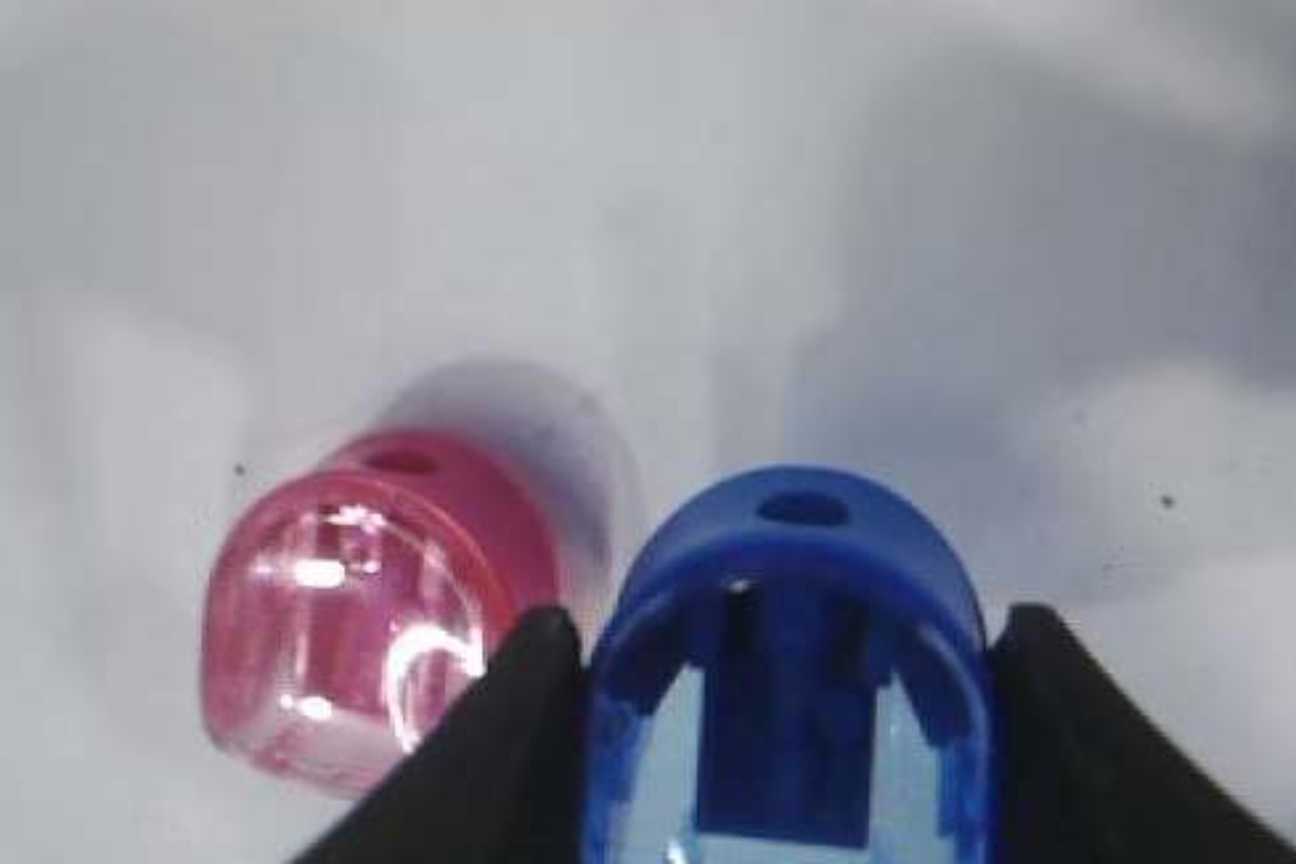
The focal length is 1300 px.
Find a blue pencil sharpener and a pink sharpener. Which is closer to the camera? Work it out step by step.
Blue pencil sharpener: at (791, 711), depth ≈ 10.3 cm
Pink sharpener: at (375, 632), depth ≈ 14.2 cm
Depths: 10.3 < 14.2
Answer: blue pencil sharpener
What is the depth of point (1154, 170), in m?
0.136
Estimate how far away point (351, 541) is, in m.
0.138
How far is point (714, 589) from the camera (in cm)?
10.3
